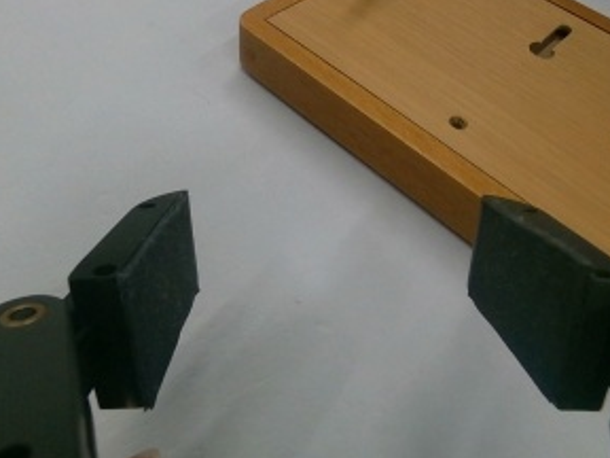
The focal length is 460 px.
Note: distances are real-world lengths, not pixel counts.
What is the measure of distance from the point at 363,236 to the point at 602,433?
84 mm

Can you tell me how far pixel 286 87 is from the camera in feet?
0.55

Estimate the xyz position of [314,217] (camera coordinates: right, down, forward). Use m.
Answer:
(0.003, -0.004, 0.148)

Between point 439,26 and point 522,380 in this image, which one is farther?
point 439,26

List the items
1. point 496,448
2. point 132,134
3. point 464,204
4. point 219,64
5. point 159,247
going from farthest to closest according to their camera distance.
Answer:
point 219,64 > point 132,134 > point 464,204 > point 496,448 > point 159,247

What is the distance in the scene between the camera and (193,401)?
0.11 m

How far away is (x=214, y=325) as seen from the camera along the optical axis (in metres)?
0.12

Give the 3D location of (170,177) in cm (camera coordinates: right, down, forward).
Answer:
(-4.4, -1.7, 15.1)

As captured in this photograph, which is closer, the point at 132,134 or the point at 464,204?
the point at 464,204

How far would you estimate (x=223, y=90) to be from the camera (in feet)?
0.58

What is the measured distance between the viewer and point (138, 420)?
11.0cm

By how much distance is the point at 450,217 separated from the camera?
0.14m

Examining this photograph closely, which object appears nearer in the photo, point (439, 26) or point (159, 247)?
point (159, 247)

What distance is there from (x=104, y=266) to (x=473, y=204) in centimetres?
10.2

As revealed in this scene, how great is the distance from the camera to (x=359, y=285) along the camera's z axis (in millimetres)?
137

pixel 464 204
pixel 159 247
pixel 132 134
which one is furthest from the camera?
pixel 132 134

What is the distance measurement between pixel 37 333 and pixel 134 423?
2.17 inches

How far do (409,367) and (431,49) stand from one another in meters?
0.11

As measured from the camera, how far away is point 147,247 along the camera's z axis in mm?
80

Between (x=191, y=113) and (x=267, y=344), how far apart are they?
91 mm

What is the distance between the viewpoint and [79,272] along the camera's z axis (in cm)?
7.2

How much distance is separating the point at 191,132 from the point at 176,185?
0.02 meters

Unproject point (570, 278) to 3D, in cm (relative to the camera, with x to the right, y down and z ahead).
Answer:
(4.4, 0.8, 7.6)
